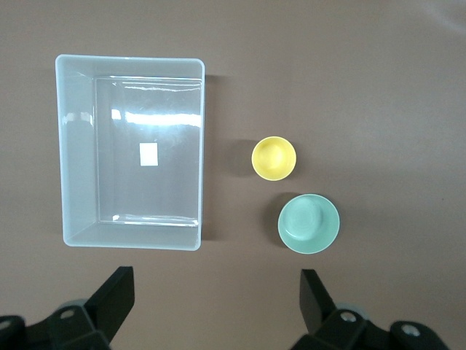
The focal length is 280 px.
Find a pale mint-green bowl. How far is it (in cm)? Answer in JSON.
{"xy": [309, 218], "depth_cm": 58.8}
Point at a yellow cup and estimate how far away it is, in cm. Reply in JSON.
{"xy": [274, 154], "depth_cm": 56.4}
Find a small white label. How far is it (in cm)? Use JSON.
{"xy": [148, 149], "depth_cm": 56.7}
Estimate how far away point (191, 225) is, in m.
0.588
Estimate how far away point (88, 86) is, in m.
0.543
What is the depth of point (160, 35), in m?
0.540
